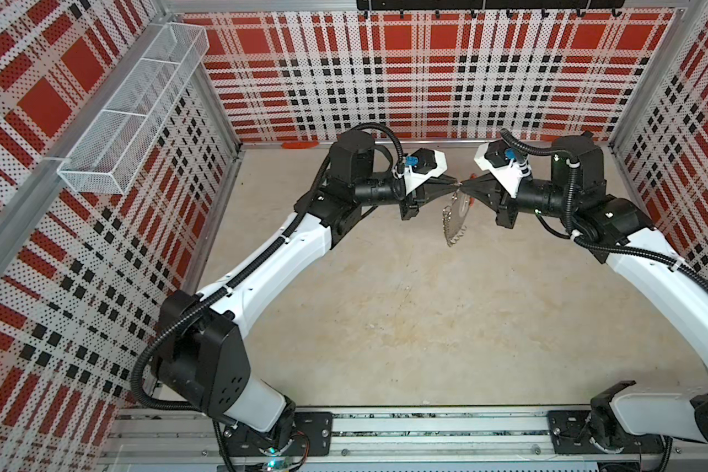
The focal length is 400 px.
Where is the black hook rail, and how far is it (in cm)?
(473, 4), 91.3 cm
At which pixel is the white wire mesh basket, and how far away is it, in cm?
(113, 150), 71.0 cm
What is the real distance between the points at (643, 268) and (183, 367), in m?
0.544
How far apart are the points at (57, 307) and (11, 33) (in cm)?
42.4
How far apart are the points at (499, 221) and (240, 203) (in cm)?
76.9
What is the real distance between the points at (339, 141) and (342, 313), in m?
0.474
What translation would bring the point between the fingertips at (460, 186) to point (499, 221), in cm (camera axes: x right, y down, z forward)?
5.6, 5.6, -5.1
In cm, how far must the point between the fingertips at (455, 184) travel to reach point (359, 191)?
17.5
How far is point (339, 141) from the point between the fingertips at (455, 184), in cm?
22.6
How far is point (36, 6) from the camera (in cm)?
62.7
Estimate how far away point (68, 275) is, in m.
0.673
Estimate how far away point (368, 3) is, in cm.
90.3
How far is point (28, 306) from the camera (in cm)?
60.4
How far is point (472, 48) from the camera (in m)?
1.058
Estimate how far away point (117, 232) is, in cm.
79.1
